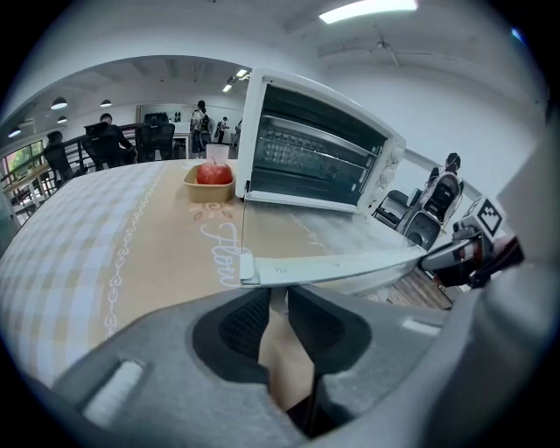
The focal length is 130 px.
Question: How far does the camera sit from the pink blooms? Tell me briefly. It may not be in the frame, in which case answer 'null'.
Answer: null

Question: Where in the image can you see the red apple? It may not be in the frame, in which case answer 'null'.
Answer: 213,172

